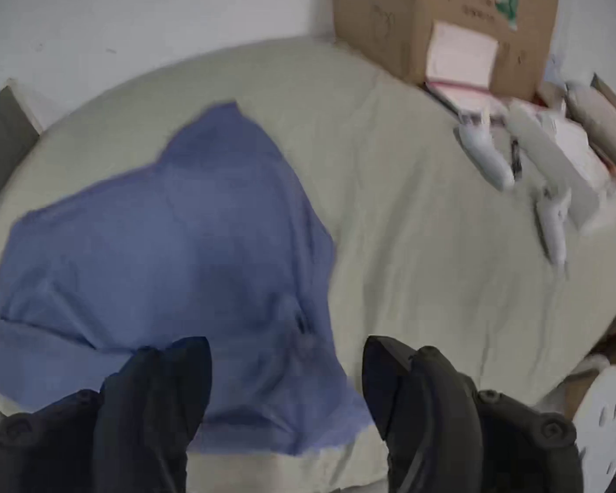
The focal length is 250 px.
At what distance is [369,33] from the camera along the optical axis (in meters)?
0.535

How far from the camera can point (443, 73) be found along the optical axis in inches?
17.44

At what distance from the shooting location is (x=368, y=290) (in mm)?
227

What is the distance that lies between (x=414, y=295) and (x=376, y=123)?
0.956ft

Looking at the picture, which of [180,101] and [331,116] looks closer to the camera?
[331,116]

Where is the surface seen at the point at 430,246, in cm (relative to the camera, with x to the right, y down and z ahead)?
(13.3, 0.1, 25.0)

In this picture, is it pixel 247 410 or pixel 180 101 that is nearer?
pixel 247 410

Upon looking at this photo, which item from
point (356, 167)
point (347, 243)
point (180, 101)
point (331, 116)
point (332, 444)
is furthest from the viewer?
point (180, 101)

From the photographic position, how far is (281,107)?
405mm

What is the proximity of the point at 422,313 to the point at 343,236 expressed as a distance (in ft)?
0.365

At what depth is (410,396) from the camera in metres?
0.075

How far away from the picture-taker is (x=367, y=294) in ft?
0.737

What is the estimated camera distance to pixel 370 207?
10.93 inches

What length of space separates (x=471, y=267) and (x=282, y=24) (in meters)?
1.046

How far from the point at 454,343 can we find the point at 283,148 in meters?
0.319

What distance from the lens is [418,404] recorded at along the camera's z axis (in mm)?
69

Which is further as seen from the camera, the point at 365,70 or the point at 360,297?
the point at 365,70

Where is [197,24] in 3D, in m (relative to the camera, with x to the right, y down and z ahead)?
(-0.400, -0.847, 0.624)

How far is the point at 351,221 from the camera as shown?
268 mm

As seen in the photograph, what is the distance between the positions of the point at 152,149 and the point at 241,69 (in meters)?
0.384

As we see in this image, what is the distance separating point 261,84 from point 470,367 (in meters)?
0.614

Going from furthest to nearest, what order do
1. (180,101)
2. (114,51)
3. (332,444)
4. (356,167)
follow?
(114,51), (180,101), (356,167), (332,444)

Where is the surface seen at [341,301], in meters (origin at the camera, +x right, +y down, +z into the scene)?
(0.030, 0.050, 0.223)
